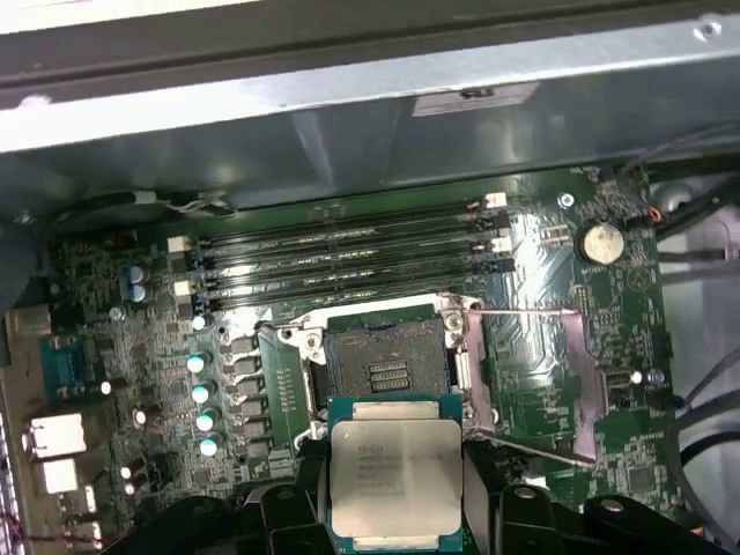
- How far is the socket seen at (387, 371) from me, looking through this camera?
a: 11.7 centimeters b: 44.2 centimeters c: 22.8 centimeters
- c
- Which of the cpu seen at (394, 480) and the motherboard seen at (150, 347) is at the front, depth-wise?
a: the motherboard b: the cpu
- b
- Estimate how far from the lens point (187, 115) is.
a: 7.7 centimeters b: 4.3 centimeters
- a
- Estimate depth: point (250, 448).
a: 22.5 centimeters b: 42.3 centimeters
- a
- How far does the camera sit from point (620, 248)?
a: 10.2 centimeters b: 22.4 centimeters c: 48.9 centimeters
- b
